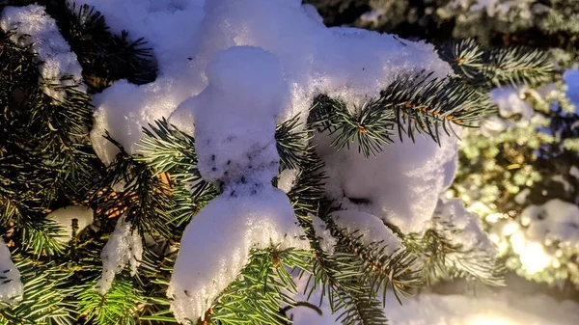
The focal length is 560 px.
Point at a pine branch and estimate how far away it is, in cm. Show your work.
Position in the image: (400, 112)
Endpoints: (314, 127), (487, 96)
Size in the image = √((487 − 314)² + (127 − 96)²) = 176 px
Real size ≈ 15.0 cm
Depth = focal length × real size ÷ size in the image = 560 × 15.0 ÷ 176 = 47.7 cm
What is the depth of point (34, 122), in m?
0.47
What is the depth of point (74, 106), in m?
0.47
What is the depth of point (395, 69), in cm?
47.9
